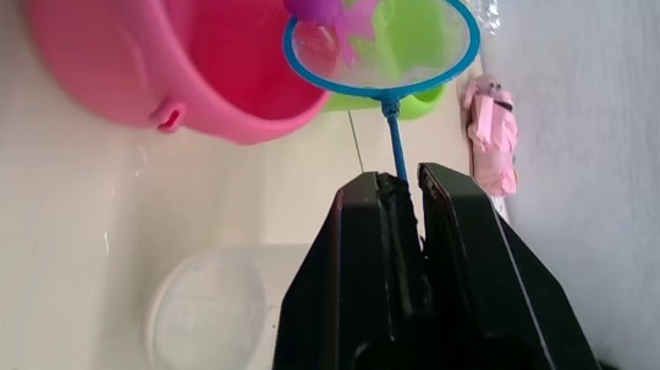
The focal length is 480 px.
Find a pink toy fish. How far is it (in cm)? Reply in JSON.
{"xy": [314, 1], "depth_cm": 18.6}
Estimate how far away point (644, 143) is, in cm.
63.2
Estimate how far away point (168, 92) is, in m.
0.160
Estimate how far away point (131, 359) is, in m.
0.222
